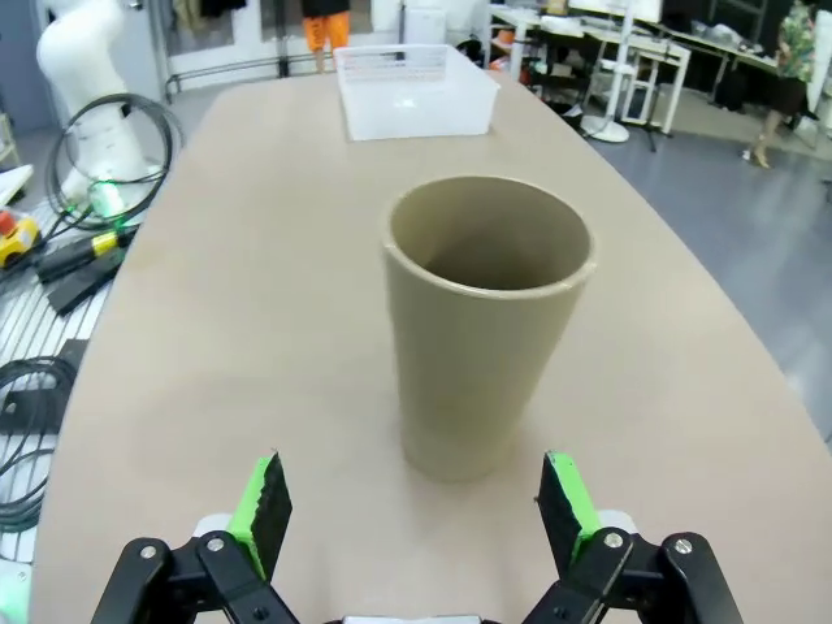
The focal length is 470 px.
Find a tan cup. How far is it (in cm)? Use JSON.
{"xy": [489, 259], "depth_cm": 23.2}
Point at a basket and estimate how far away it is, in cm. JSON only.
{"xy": [425, 94], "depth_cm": 56.3}
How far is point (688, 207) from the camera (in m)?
2.226
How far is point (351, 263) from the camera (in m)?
0.413
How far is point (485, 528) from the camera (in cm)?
25.1
